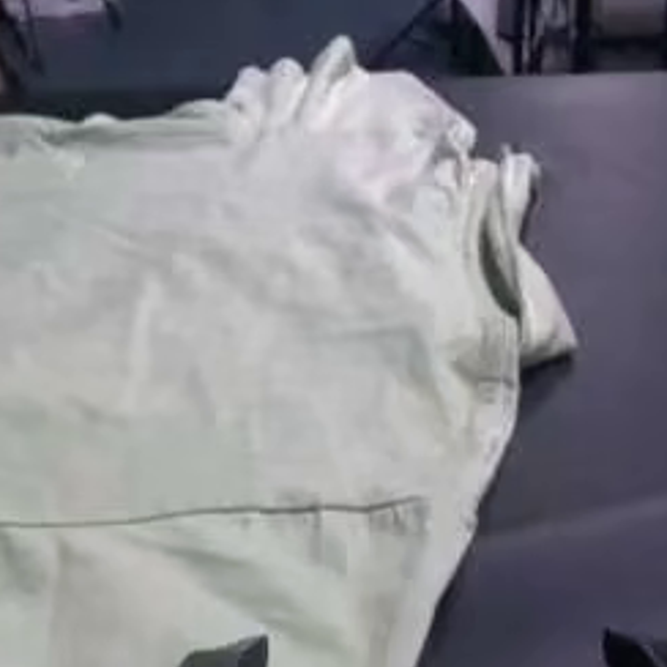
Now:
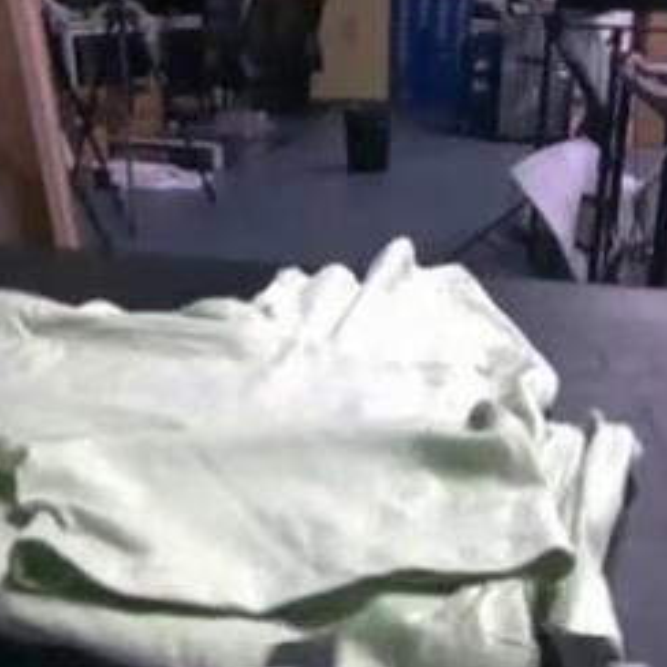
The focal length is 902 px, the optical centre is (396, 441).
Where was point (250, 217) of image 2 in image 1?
[161, 37]
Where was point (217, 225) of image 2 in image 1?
[127, 51]
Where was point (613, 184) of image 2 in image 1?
out of view
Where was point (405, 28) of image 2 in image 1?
out of view
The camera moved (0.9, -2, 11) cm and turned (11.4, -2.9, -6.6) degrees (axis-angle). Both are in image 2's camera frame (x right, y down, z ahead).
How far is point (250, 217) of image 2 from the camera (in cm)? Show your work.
Same point in image 1: (161, 37)
Lens distortion: small
Without the rotation = (161, 37) rotated by (-11.4, 2.9, 6.6) degrees = (257, 221)
Shift in x = 257 - 250 = 7 px, too small to triangulate
Estimated depth ~ 411.9 cm
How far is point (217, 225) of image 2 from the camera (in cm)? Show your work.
Same point in image 1: (127, 51)
Lens distortion: small
Without the rotation = (127, 51) rotated by (-11.4, 2.9, 6.6) degrees = (224, 230)
Shift in x = 224 - 217 = 7 px, too small to triangulate
Estimated depth ~ 400.5 cm
